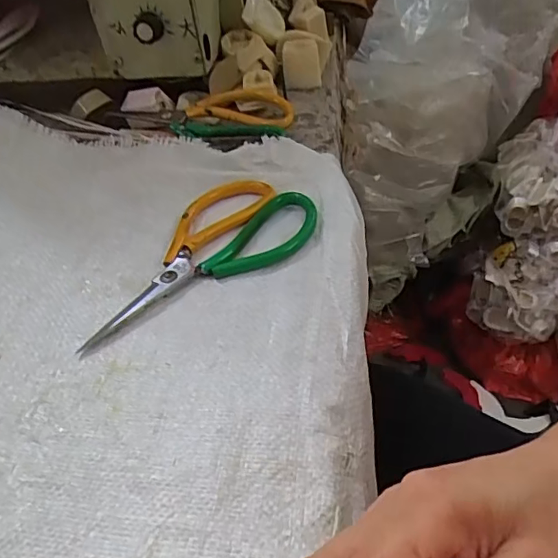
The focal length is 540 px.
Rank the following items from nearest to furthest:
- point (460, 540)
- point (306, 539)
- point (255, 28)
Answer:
point (460, 540) < point (306, 539) < point (255, 28)

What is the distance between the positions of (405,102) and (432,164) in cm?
11.8

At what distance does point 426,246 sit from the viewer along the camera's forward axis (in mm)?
1058

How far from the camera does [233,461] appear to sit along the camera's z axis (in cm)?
28.0

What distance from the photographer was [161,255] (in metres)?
0.40

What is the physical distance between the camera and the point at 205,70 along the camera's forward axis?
21.07 inches

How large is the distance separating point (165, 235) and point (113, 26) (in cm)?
23.8

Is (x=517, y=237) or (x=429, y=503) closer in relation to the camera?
(x=429, y=503)

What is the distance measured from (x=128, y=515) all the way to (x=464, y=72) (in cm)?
88.7

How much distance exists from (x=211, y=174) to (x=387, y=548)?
35.0 cm

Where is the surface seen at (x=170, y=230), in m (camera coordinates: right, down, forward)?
(-0.084, -0.038, 0.424)

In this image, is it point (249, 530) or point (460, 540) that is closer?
point (460, 540)

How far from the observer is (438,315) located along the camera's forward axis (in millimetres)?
1189

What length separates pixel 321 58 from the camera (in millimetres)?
574

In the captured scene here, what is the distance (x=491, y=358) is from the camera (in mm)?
1090

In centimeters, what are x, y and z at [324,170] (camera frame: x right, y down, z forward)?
(3.7, -9.1, 45.3)

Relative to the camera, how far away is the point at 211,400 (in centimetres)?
30.8

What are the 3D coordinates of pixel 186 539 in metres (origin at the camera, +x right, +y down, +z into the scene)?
(-0.043, 0.122, 0.255)

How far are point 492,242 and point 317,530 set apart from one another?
3.243 feet

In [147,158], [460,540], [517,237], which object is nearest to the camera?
[460,540]

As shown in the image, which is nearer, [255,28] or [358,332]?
[358,332]

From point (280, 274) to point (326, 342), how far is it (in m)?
0.07

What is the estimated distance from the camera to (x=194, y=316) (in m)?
0.36
